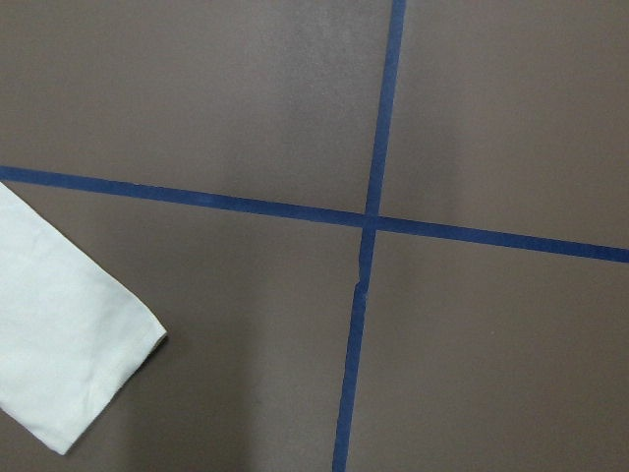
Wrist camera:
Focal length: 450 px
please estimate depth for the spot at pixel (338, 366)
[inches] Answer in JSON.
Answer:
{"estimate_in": 12.8}
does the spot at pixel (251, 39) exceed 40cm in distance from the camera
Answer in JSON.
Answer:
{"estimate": false}
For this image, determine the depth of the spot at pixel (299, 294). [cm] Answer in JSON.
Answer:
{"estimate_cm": 32.6}
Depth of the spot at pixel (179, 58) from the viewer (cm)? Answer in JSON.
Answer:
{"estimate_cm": 32.7}
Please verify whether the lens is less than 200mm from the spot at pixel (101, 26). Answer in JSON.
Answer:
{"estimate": false}
